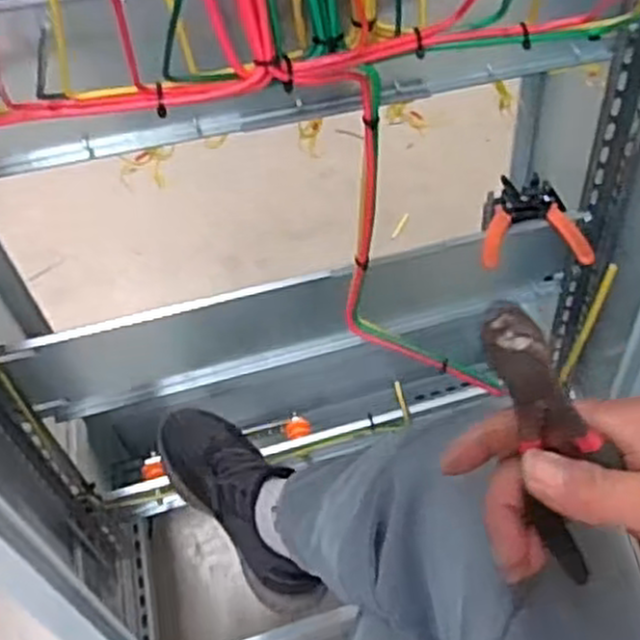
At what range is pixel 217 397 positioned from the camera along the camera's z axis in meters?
1.27

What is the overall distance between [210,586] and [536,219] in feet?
2.57

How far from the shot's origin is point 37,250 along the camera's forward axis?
1564 mm

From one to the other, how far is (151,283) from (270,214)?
0.29 m

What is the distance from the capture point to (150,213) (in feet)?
5.31

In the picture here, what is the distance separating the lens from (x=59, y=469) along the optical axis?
94.0 centimetres

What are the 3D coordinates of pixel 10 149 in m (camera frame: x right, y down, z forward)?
(-0.231, -0.132, 0.611)

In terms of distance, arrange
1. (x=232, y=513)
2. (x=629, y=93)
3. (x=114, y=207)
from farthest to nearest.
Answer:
(x=114, y=207) → (x=232, y=513) → (x=629, y=93)

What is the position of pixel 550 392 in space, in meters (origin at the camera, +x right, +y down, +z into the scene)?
(0.096, 0.029, 0.306)

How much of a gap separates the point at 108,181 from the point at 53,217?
0.408ft

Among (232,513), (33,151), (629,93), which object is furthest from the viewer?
(232,513)

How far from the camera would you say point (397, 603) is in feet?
1.71

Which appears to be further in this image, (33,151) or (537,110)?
(537,110)

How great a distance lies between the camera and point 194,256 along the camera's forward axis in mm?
1664

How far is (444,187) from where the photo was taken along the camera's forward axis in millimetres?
1773

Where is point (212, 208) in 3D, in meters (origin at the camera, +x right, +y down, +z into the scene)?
(-0.217, -0.240, 1.637)

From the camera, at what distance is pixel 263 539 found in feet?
2.72

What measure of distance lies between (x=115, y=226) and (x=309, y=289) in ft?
1.79

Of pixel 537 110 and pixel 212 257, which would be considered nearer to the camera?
pixel 537 110

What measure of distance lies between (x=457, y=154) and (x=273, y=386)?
779 millimetres

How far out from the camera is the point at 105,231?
1607 mm

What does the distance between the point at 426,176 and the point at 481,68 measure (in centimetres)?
117.3
